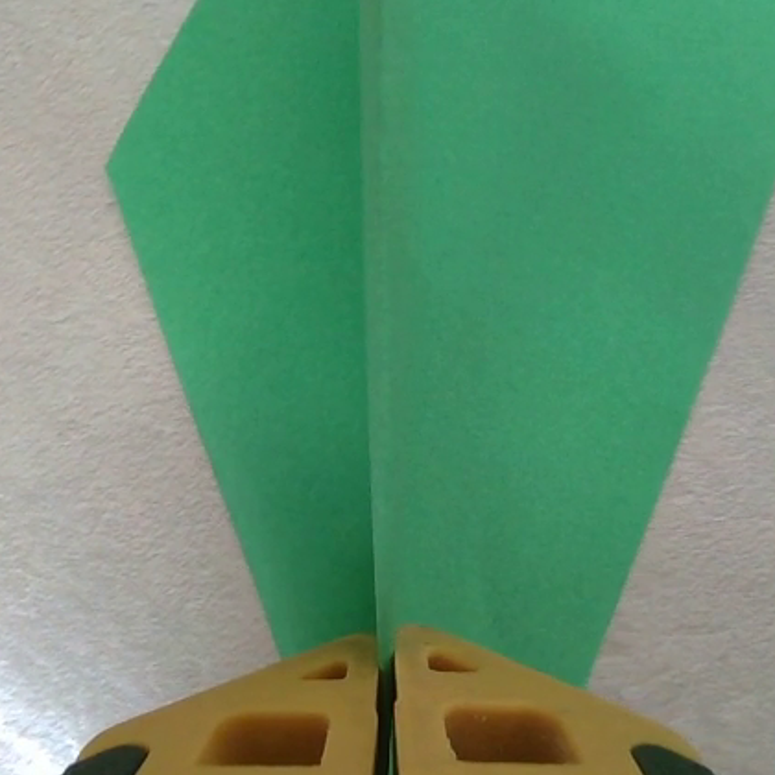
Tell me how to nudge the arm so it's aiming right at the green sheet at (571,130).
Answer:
Right: 28 mm, up: 59 mm
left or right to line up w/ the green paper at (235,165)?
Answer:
Left
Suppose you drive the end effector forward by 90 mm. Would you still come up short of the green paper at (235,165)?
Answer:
No
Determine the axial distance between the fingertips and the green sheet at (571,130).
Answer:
53 mm
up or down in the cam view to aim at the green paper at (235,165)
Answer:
Up
